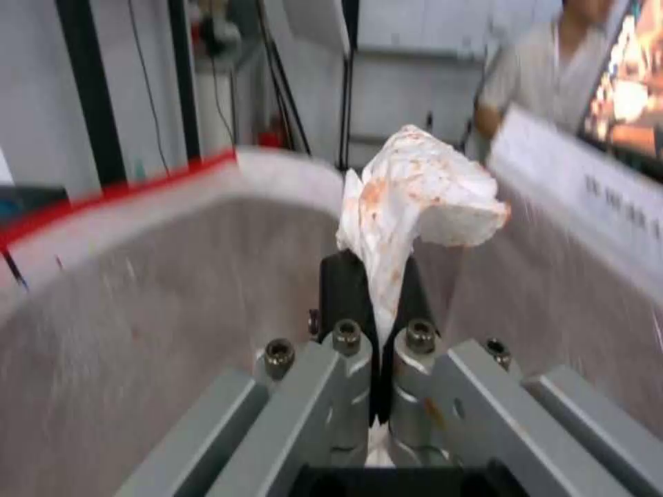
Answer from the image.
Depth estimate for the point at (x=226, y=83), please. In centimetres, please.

166.5

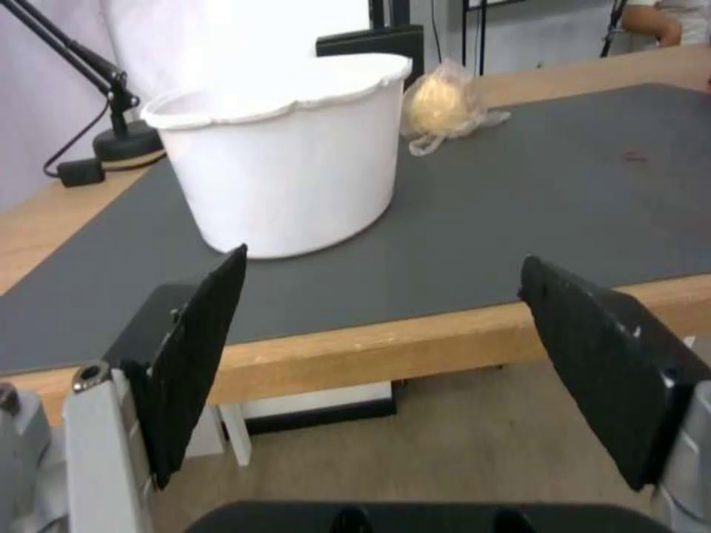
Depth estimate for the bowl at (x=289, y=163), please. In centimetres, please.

24.2

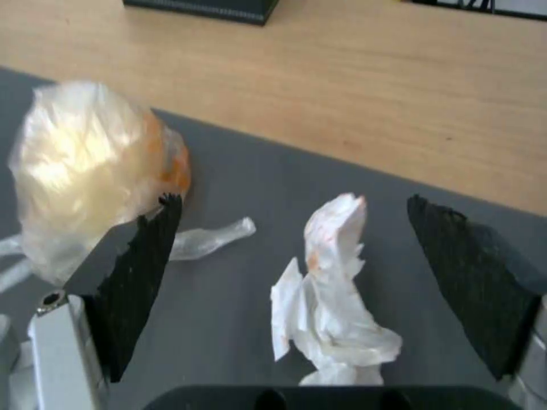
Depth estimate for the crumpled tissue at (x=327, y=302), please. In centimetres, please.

10.5

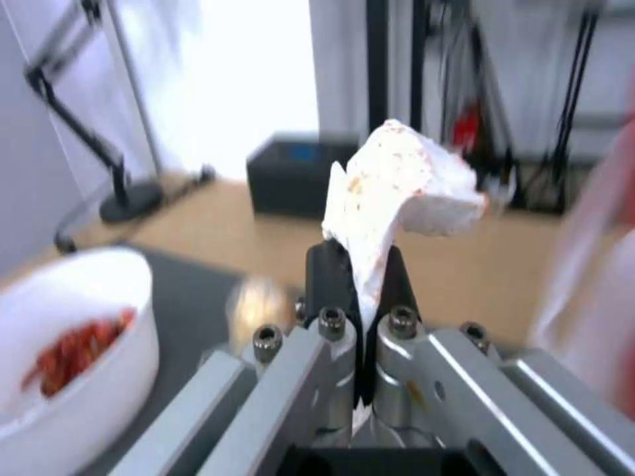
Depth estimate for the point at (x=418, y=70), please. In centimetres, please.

115.7

